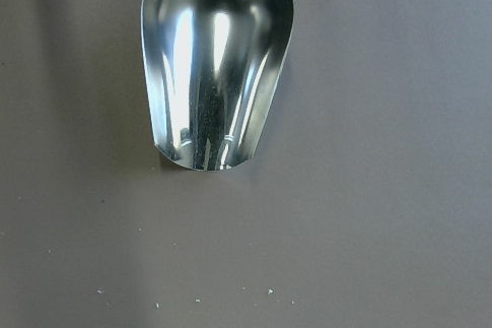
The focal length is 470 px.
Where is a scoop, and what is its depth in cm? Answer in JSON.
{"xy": [213, 55], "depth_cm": 31.1}
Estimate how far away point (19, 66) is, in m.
0.337
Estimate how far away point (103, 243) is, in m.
0.336
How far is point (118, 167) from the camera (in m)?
0.336
